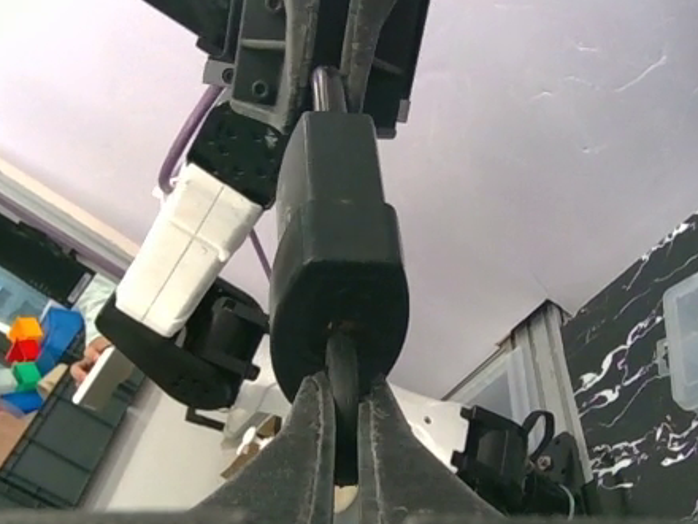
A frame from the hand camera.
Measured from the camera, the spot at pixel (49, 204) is 34 in away.
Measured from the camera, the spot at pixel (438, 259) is 34 in away.
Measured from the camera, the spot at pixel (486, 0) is 28 in away.
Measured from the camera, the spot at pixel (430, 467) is 4 in away.
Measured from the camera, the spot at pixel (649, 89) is 29 in away.
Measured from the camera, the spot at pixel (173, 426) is 114 in away.
